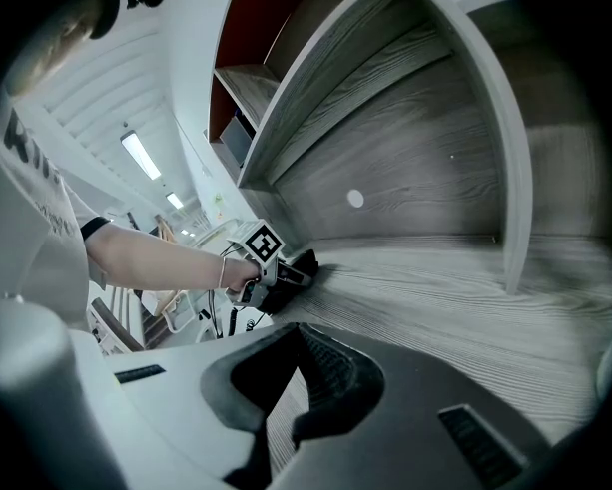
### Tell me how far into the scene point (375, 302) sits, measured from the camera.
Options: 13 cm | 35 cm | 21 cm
21 cm

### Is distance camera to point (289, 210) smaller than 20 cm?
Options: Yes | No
No

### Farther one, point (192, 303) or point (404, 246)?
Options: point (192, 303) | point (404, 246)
point (192, 303)

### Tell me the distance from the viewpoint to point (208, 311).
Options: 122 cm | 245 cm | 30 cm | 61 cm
122 cm

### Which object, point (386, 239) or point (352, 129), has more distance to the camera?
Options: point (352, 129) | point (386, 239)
point (386, 239)

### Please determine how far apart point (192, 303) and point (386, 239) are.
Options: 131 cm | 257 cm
131 cm

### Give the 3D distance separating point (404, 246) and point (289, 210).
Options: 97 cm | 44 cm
44 cm

